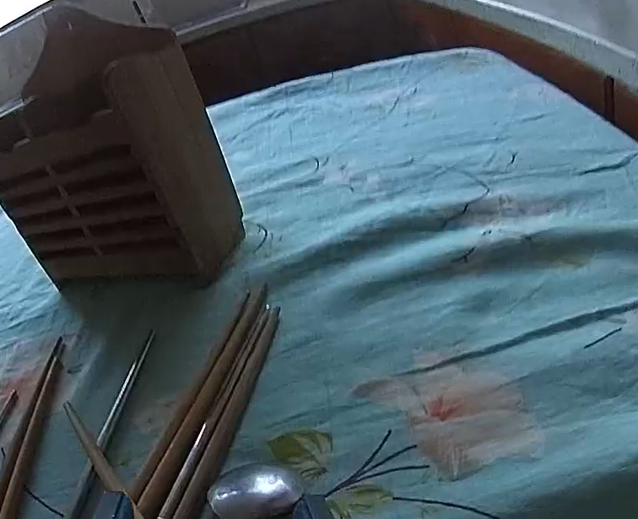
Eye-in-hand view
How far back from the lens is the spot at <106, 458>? about 8.0 in
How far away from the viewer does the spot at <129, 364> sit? about 10.1 in
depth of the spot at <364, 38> about 48.5 in
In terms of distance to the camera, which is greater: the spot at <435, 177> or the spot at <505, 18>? the spot at <505, 18>
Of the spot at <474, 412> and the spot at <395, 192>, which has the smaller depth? the spot at <474, 412>
